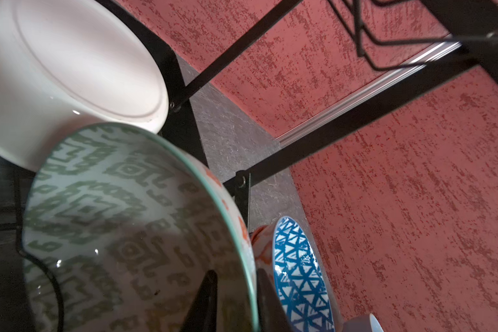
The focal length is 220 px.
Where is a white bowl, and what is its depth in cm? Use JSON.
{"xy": [47, 68], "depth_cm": 9.8}
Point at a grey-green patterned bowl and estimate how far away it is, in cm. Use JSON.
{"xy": [132, 218], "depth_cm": 11.2}
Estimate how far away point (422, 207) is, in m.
0.51
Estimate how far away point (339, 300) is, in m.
0.55
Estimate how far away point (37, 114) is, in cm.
9.9
